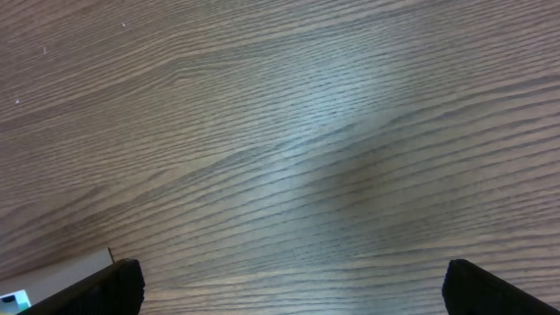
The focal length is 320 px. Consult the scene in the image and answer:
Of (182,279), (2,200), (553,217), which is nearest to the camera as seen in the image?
(553,217)

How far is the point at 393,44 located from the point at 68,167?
1.140 ft

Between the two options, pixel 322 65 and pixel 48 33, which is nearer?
pixel 322 65

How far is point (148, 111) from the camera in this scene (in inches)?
12.54

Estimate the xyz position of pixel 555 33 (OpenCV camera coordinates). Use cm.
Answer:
(21.9, -9.8, 24.5)

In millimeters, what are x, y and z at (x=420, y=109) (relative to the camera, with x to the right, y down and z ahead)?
(120, -41, 269)

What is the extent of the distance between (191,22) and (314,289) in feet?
0.915

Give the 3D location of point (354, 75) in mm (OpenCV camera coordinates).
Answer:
(66, -72, 277)

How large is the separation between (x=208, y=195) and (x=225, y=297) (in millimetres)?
105

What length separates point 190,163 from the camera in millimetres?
314

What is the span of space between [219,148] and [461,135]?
0.216 meters

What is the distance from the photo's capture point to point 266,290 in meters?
0.310

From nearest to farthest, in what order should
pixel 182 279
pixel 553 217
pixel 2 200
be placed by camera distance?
pixel 553 217 → pixel 182 279 → pixel 2 200

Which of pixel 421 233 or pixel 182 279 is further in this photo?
pixel 182 279

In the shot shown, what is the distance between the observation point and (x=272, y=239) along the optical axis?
0.305 metres

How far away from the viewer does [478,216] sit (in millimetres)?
267

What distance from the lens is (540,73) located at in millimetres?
249

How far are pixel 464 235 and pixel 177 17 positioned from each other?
32.9cm

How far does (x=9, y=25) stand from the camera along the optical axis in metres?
0.341

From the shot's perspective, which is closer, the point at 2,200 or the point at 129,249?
the point at 129,249

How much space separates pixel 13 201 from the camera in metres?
0.360

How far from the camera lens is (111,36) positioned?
1.049 feet

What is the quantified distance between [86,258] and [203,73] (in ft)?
0.774
